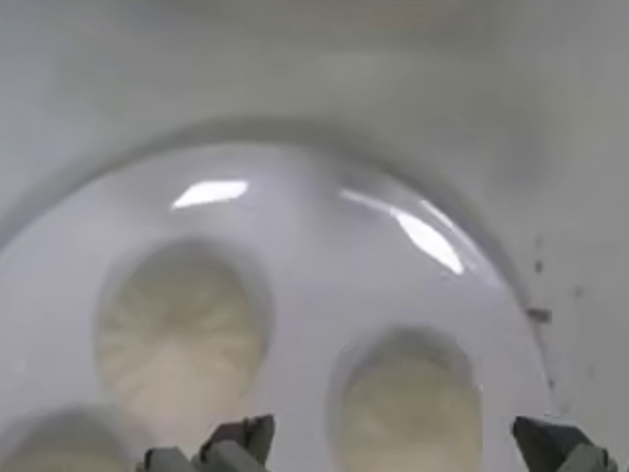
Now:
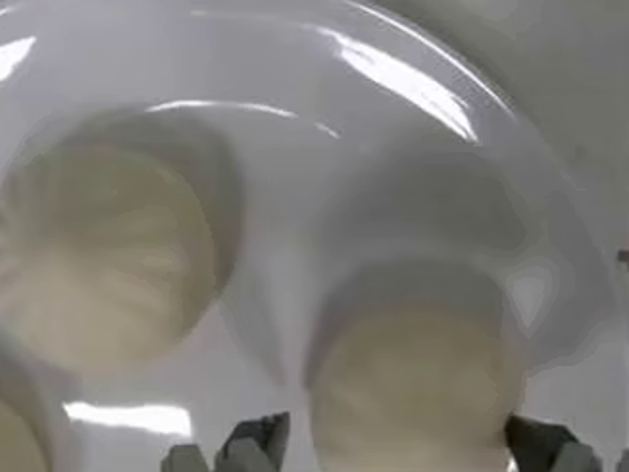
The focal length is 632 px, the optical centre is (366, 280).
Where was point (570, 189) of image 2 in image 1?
[489, 269]
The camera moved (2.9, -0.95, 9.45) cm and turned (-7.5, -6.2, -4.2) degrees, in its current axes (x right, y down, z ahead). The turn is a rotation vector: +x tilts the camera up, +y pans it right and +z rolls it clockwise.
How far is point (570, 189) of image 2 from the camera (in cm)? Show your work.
Same point in image 1: (489, 269)
Lens distortion: small
Corrected for the turn = (489, 269) rotated by (7.5, 6.2, 4.2) degrees = (567, 196)
Shift in y = 196 - 189 = 7 px, too small to triangulate
Depth by eye ≈ 25.0 cm
